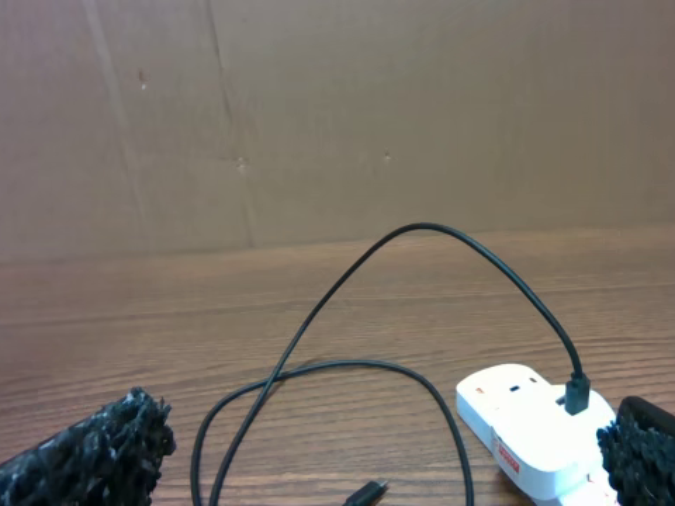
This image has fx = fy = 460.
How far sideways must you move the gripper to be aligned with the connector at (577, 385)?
Roughly 10.1 cm right for the connector at (577, 385).
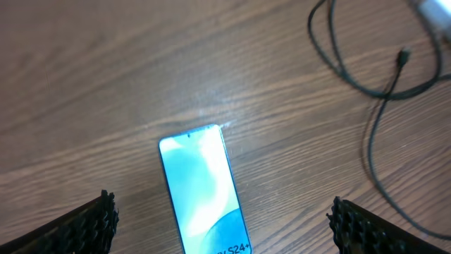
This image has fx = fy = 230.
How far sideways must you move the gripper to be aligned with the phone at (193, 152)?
Roughly 3.7 cm left for the phone at (193, 152).
